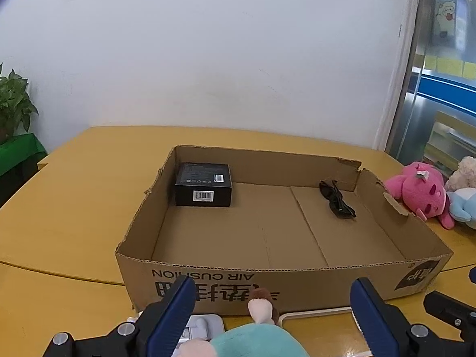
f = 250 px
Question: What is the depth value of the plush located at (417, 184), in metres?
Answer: 0.539 metres

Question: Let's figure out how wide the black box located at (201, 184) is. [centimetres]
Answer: 9.7 centimetres

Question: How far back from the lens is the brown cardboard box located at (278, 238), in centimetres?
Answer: 39.4 centimetres

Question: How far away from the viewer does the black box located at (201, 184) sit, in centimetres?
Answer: 40.8 centimetres

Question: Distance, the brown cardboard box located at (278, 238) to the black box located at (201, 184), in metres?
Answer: 0.156 metres

